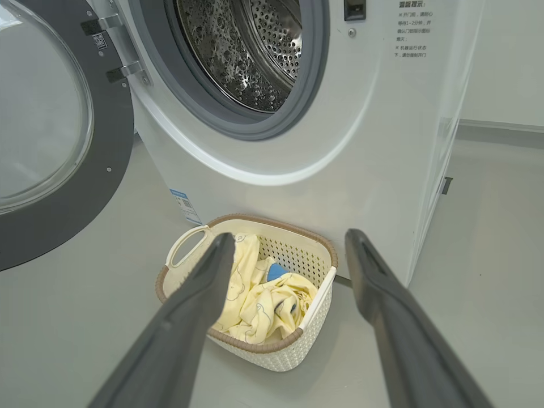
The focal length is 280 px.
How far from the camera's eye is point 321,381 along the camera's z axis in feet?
1.45

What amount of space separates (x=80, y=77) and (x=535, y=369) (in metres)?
0.82

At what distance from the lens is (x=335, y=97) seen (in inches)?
13.30

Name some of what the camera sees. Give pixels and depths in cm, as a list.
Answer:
- washing machine [326, 142]: 38.3 cm

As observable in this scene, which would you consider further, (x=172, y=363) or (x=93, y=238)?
(x=93, y=238)

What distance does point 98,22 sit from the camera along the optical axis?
17.57 inches

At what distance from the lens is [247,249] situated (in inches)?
21.28

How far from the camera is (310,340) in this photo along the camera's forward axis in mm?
429

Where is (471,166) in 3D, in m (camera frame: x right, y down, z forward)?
(0.576, -0.109, 0.773)

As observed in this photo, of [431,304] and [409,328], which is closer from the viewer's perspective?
[409,328]

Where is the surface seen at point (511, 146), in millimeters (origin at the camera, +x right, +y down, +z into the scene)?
(735, -177, 804)

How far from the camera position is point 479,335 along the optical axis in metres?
0.44

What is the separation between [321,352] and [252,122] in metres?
0.40

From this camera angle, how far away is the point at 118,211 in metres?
0.96

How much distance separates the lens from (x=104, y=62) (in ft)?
1.52

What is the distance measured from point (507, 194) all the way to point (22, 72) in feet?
3.25

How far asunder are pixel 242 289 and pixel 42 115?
42.2 cm

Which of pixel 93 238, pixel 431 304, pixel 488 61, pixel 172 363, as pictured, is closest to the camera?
pixel 172 363
